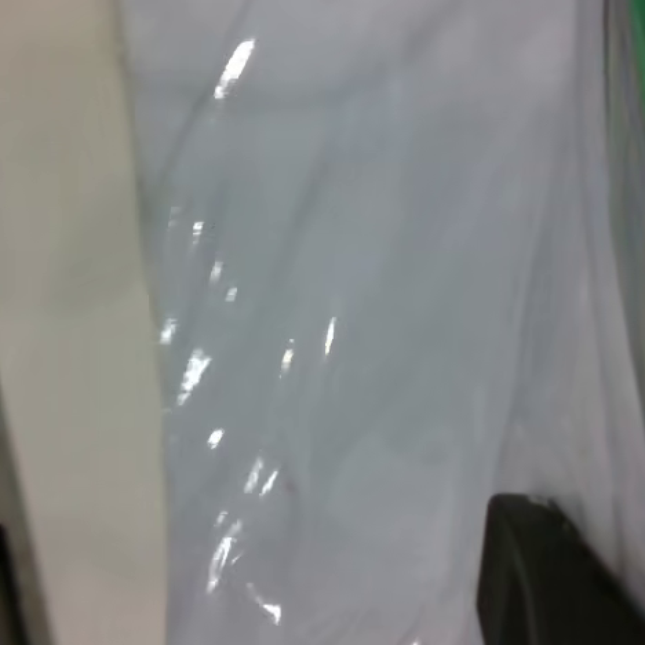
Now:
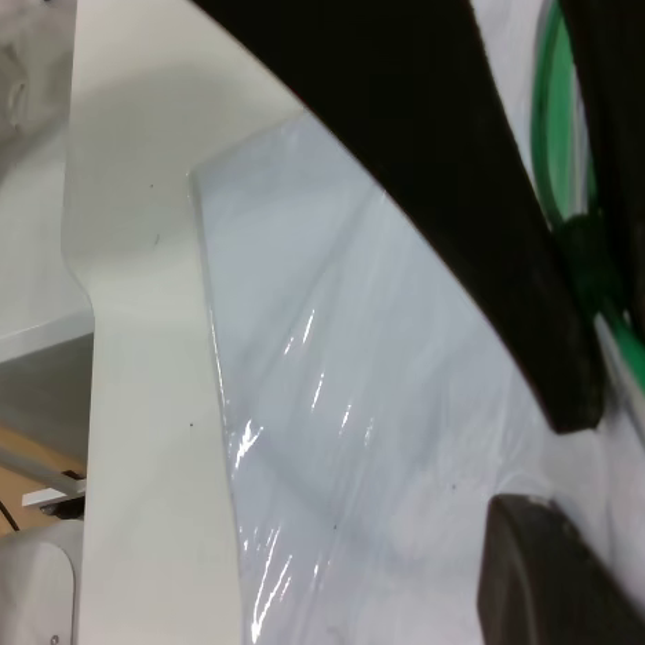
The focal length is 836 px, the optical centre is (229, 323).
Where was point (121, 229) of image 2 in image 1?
out of view
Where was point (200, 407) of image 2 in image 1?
[29, 110]
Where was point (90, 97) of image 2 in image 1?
out of view
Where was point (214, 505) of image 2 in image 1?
[63, 188]
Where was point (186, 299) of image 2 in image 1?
out of view
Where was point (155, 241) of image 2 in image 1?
out of view
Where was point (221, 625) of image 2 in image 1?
[95, 281]
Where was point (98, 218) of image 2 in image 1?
out of view
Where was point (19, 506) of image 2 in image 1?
hidden
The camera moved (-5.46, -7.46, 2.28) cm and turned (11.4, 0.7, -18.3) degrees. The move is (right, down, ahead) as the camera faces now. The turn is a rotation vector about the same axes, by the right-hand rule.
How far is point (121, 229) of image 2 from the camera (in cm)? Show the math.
Match in image 1: out of view, so can't triangulate
Depth ≈ 40.8 cm
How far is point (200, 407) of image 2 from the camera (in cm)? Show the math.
Match in image 1: (29, 110)
Lens distortion: small
Without the rotation = (29, 110) rotated by (-11.4, -0.7, 18.3) degrees = (74, 226)
Disparity in y = 226 − 407 = -181 px
Pixels from centre = 226 − 323 = -97 px
Depth = (focal length × move down − pixels from centre × move ahead) ÷ disparity = (836 × (-7.46) − (-97) × 2.28) ÷ (-181) = (-6236.56 − (-221.16)) ÷ (-181) = -6015.4 ÷ (-181) = 33.2 cm
